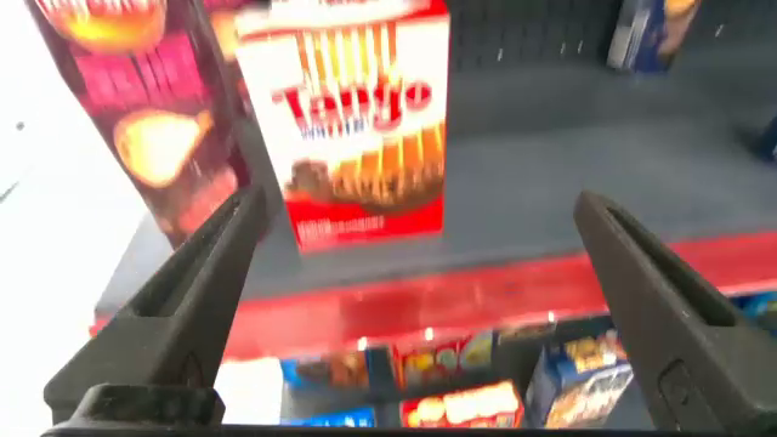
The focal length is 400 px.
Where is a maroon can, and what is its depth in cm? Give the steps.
Location: (134, 109)
Edges: (97, 126), (213, 51)
Apparent size = √((213 − 97)² + (126 − 51)²) = 138 px
Physical size ≈ 6.8 cm
Depth = focal length × physical size ÷ apparent size = 400 × 6.8 ÷ 138 = 19.7 cm
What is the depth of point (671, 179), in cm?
29.4
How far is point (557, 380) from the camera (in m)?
0.443
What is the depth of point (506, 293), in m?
0.244
